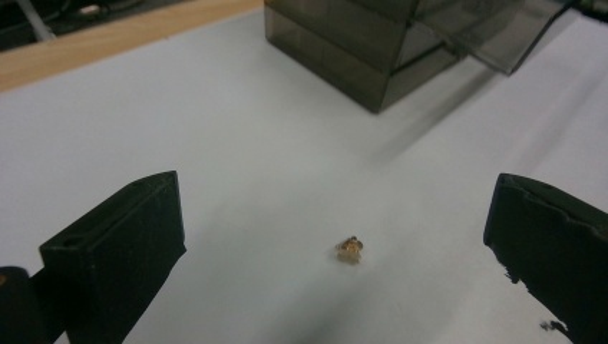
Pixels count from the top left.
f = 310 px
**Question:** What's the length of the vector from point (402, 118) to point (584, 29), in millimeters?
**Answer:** 288 millimeters.

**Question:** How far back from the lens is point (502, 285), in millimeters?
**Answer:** 161 millimeters.

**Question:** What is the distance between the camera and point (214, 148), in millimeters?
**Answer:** 207 millimeters.

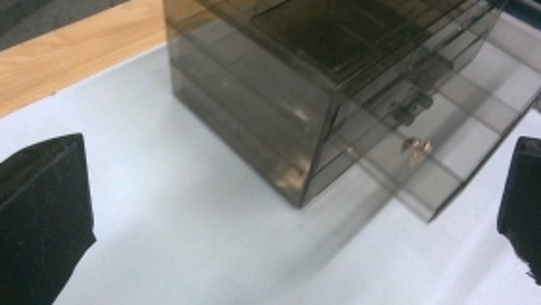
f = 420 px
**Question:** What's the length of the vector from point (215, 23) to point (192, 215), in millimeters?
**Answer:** 116 millimeters.

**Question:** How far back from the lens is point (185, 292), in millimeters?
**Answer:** 231 millimeters.

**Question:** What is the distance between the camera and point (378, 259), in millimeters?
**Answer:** 255 millimeters.

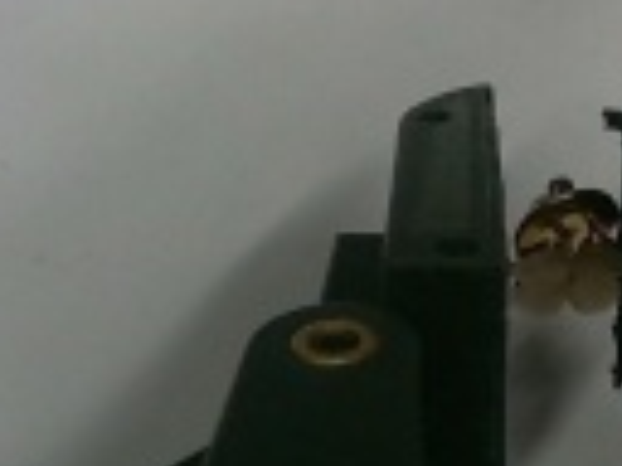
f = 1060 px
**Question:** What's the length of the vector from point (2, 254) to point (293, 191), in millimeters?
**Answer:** 35 millimeters.

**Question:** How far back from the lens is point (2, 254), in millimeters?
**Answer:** 134 millimeters.

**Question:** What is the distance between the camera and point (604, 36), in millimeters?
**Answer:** 133 millimeters.

